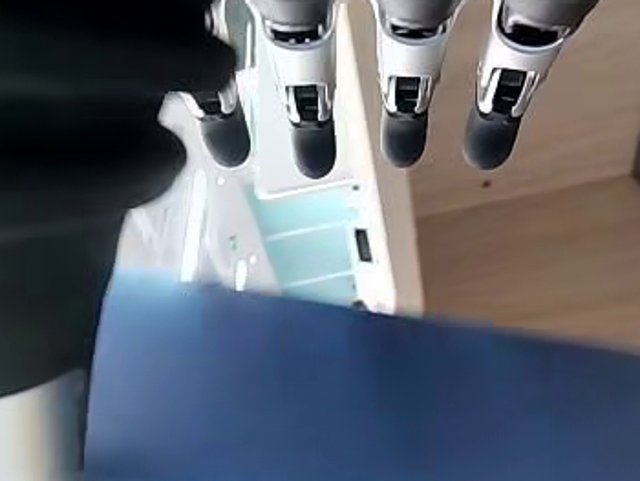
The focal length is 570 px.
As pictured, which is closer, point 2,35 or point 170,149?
point 2,35

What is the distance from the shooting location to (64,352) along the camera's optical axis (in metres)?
0.069

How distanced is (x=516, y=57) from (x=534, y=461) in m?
0.087

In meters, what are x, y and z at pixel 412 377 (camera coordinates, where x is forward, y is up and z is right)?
(0.126, -0.030, 0.020)

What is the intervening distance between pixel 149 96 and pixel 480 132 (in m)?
0.123

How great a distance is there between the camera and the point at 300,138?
0.161 metres

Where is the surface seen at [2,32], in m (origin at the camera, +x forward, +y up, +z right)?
(0.045, 0.016, -0.025)

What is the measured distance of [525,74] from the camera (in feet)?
0.467

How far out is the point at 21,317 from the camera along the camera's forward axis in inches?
2.38

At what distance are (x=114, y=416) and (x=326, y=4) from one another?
0.093 metres

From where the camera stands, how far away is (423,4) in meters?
0.129

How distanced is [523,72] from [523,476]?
3.52 inches

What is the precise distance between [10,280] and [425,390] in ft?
0.298

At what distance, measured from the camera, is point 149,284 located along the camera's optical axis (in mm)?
147

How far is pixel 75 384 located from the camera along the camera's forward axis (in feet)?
0.246

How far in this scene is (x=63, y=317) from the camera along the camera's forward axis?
6.5 centimetres

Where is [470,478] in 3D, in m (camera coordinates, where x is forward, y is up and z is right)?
(0.112, -0.047, 0.029)

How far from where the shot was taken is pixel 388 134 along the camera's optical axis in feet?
0.625
